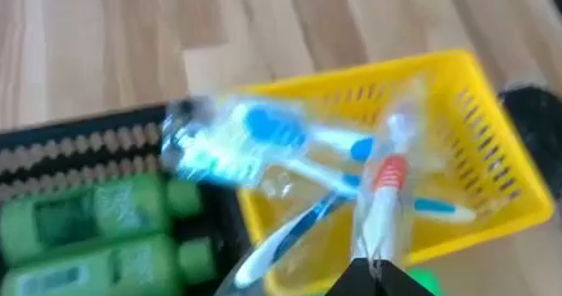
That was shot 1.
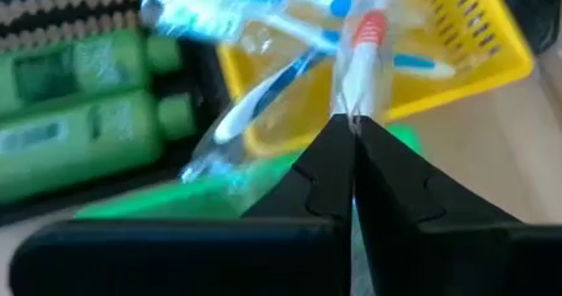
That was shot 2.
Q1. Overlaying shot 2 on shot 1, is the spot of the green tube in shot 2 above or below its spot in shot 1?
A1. Above

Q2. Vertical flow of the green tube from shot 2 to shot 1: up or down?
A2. Down

